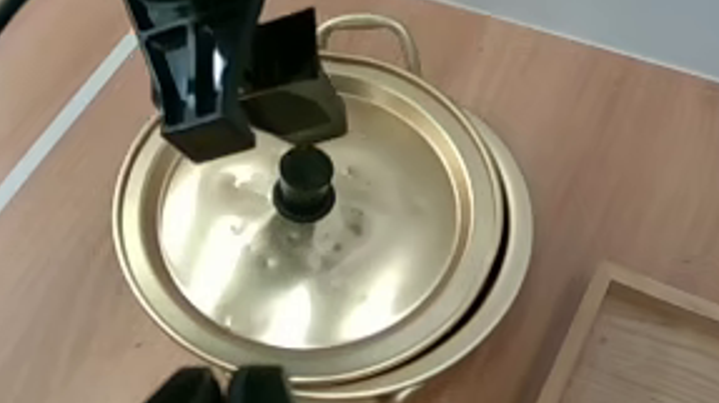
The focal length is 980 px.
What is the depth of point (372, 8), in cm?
60.3
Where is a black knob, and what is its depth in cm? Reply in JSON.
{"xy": [306, 196], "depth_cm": 40.4}
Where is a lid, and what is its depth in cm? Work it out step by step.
Pixel: (261, 271)
Edge pixels: (141, 297), (490, 158)
Size in pixels = √((490 − 141)² + (297 − 158)²) = 376 px
Physical size ≈ 16.4 cm
Depth = focal length × physical size / size in pixels = 980 × 16.4 / 376 = 42.7 cm
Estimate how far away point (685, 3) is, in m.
0.505
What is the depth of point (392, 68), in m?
0.470
